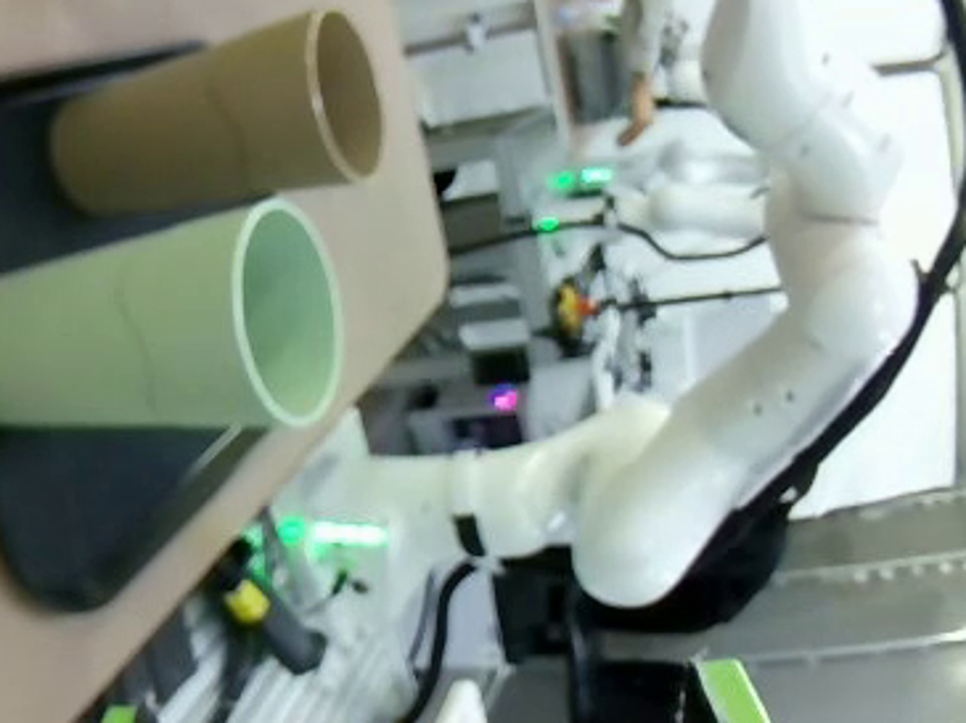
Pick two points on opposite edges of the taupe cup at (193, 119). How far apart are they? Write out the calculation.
Actual size ≈ 16.6 cm
Edges: (52, 143), (373, 89)
Size in pixels = sqrt((373 - 52)^2 + (143 - 89)^2) = 326 px
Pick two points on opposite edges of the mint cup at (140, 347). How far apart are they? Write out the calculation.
Actual size ≈ 7.1 cm
Edges: (138, 240), (143, 425)
Size in pixels = sqrt((143 - 138)^2 + (425 - 240)^2) = 185 px
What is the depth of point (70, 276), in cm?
37.1
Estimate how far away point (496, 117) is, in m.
2.952
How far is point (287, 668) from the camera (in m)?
0.894
